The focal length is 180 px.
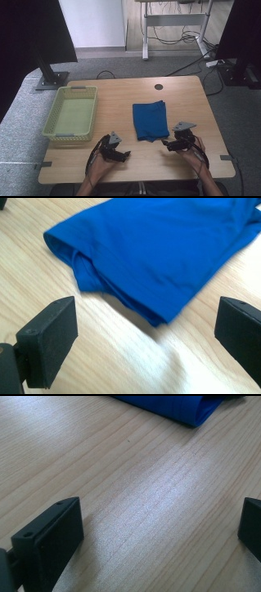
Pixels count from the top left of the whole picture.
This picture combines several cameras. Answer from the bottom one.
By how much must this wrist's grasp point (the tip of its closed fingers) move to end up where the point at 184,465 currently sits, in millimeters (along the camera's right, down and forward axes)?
(18, -27, 7)

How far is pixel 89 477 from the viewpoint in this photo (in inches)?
4.75

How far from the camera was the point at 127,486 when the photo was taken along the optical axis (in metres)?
0.115

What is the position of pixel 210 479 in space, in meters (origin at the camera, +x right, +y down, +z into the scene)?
(0.053, -0.009, 0.112)

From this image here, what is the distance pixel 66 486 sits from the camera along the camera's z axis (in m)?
0.119

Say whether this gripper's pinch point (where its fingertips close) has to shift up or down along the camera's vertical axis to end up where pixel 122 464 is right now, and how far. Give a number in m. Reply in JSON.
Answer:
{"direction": "up", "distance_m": 0.028}

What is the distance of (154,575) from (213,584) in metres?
0.030

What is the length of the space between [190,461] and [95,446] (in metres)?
0.070

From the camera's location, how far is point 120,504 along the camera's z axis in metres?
0.109

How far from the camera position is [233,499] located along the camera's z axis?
0.105 m

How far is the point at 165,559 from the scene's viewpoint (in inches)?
3.63

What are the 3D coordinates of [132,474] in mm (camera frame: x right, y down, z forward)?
(2, -13, 119)

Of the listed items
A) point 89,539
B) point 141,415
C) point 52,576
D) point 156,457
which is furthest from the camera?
point 141,415

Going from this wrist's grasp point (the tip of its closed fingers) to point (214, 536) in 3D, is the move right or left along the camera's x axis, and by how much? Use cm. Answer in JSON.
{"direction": "right", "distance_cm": 2.8}

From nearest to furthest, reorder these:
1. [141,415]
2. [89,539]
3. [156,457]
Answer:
1. [89,539]
2. [156,457]
3. [141,415]

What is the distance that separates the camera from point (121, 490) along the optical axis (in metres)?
0.114

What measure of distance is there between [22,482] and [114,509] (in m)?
0.066

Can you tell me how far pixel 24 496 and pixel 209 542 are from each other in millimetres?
115

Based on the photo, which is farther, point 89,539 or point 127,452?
point 127,452

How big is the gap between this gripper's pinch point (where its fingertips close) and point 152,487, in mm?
13

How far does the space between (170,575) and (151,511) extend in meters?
0.036

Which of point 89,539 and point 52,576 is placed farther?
point 89,539

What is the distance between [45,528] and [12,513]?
0.063 m

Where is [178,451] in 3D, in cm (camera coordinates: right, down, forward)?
(3.5, -3.1, 12.5)

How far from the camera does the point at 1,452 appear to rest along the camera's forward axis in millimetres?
136

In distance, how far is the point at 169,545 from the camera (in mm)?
95

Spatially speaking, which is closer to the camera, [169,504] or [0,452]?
[169,504]
